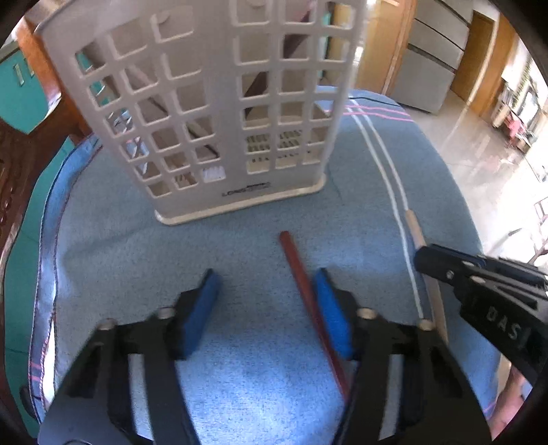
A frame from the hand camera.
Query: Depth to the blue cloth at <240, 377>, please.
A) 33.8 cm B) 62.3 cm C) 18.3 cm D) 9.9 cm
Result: D
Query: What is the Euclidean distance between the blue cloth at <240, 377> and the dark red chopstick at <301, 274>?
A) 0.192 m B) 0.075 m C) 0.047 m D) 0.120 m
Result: B
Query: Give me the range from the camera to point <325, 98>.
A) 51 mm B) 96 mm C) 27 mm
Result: B
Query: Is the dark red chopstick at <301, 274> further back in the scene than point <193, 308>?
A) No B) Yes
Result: B
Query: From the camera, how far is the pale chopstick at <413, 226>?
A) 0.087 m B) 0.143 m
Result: B
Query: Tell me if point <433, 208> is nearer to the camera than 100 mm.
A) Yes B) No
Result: B
